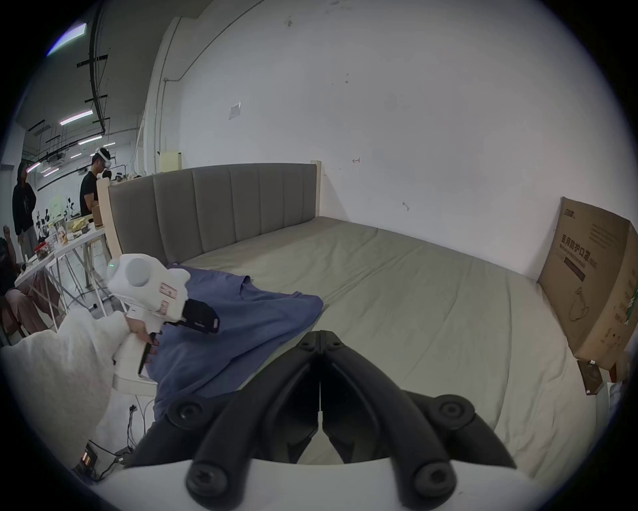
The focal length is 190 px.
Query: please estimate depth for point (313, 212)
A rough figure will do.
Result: About 124 centimetres
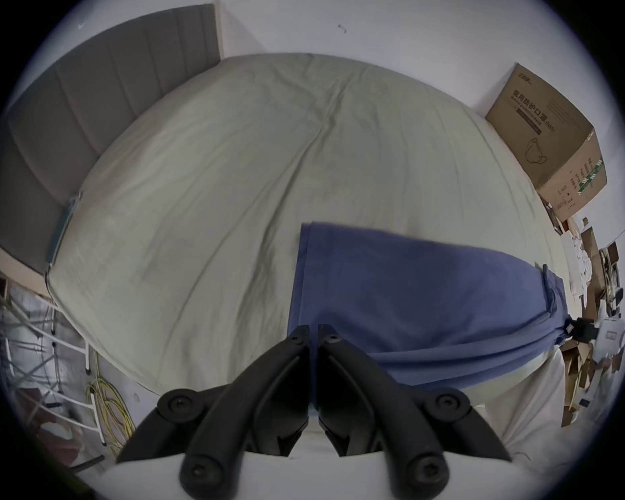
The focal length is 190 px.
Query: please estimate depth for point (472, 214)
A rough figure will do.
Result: About 23 centimetres
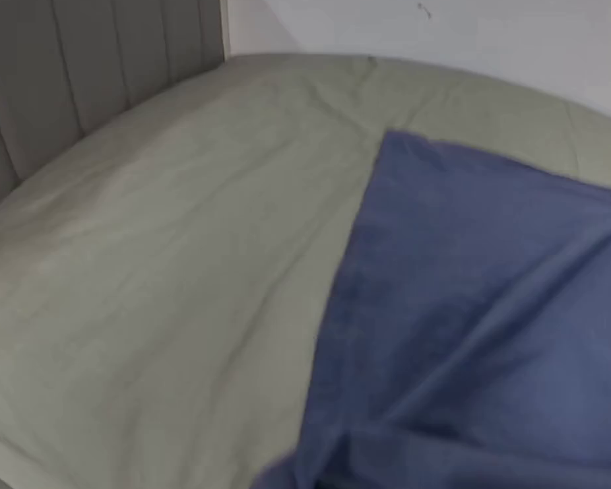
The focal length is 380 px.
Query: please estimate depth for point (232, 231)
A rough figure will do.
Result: About 35 centimetres
